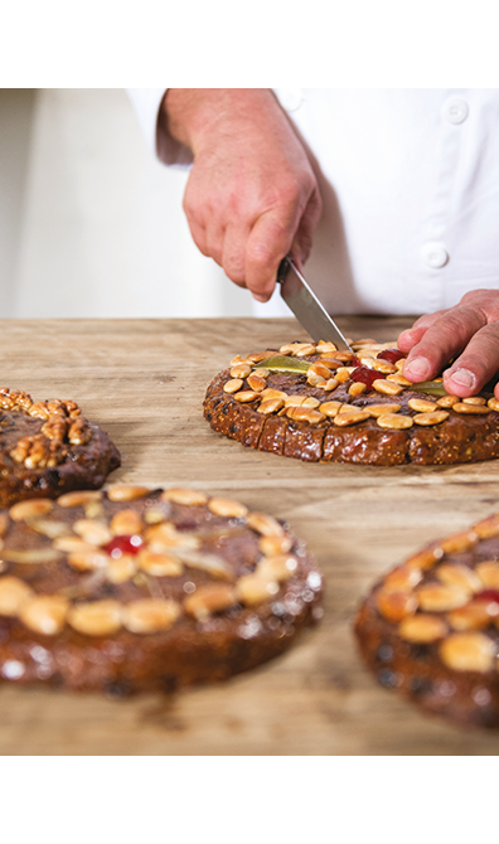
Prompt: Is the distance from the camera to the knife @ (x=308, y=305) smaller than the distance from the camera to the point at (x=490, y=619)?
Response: no

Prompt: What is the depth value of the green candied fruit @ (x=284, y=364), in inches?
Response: Around 35.6 in.

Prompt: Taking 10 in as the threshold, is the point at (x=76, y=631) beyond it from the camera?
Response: yes

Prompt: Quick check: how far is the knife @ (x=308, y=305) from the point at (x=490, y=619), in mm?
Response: My estimate is 407 mm.

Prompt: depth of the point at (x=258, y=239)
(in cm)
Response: I'd estimate 99.5 cm.

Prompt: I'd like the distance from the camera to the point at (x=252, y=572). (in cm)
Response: The camera is 66.5 cm from the point at (x=252, y=572).

